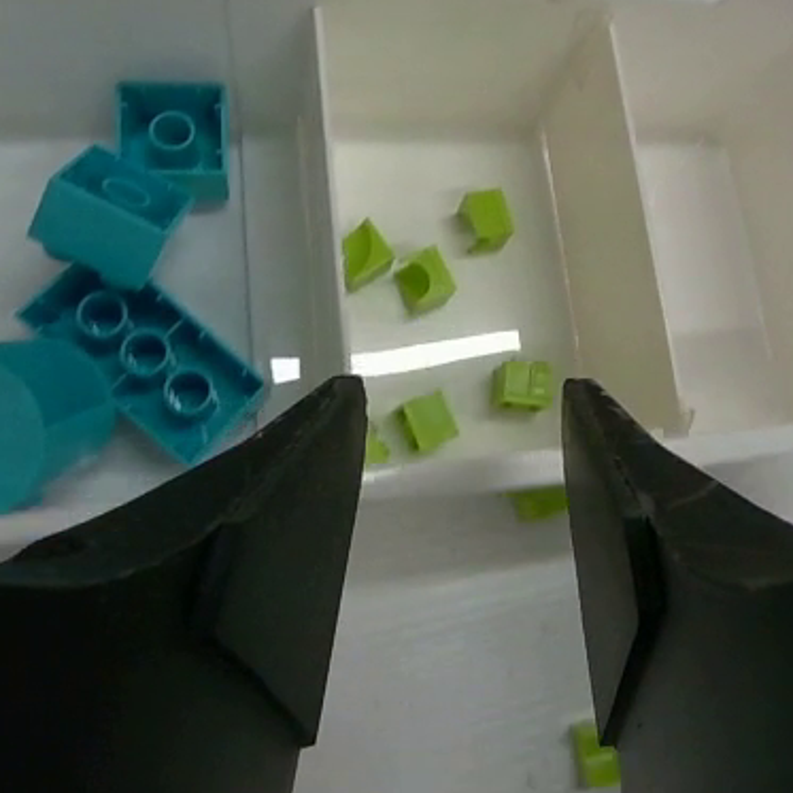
From the lime-green lego at (424, 281) to the stray green brick at (428, 422): what is the 3D move in camera-relative left/right, up/down and forward/back? In mm, please. Positive means left and up and forward. Answer: -2, -43, -11
moving the gripper 30 mm forward: do the fingertips end up short of the lime-green brick at (524, 383)? Answer: Yep.
In image coordinates, is the end effector's position right of the lime-green brick at (524, 383)? Answer: Nope.
